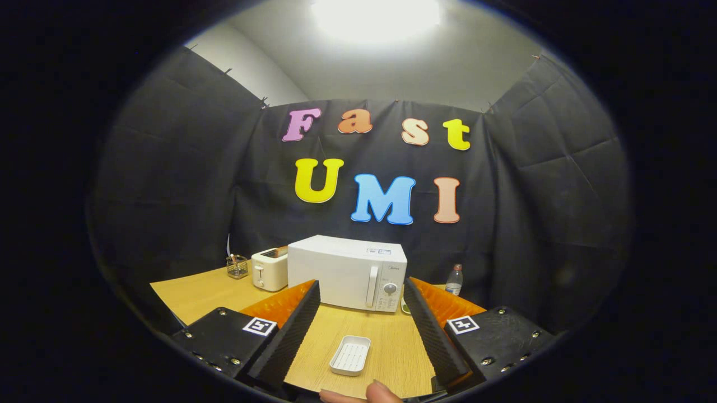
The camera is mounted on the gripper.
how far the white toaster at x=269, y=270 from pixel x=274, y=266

26 mm

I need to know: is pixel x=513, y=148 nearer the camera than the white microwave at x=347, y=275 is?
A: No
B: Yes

A: No

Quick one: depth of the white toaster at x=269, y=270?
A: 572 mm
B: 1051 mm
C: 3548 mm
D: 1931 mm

A: 572 mm

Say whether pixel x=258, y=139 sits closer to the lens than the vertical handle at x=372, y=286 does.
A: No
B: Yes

A: No

